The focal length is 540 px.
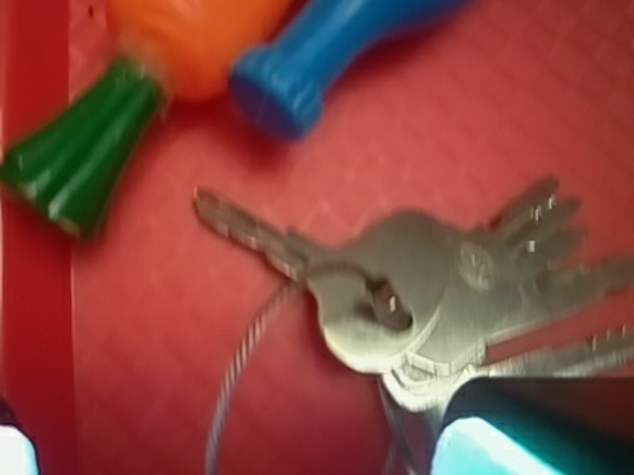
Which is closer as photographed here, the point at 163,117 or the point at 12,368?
the point at 12,368

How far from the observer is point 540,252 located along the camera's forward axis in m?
0.113

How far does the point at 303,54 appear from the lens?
9.1cm

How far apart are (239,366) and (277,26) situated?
0.213 feet

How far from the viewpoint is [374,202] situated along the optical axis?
113 mm

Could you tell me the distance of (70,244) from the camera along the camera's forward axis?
100mm

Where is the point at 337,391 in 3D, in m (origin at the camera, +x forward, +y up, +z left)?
(0.105, -0.030, -0.004)

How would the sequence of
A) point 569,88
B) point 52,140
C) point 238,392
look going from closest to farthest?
point 52,140
point 238,392
point 569,88

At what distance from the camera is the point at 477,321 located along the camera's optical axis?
0.345 ft

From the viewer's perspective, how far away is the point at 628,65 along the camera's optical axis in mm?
129

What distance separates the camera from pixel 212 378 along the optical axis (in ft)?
0.333

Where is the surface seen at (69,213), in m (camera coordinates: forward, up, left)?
(0.081, 0.004, 0.039)

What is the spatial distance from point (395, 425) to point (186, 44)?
0.079 m

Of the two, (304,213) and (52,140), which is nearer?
(52,140)

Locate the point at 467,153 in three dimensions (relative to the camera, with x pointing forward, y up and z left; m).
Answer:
(0.118, 0.017, -0.031)

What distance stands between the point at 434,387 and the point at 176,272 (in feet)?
0.174

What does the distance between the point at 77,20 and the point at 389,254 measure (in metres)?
0.083

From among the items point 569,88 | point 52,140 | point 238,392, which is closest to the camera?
point 52,140

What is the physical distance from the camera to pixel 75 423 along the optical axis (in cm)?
9.6

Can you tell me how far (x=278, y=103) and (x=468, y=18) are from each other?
0.193ft

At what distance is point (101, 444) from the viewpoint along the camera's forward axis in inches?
3.77

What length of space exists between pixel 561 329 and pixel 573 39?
65mm
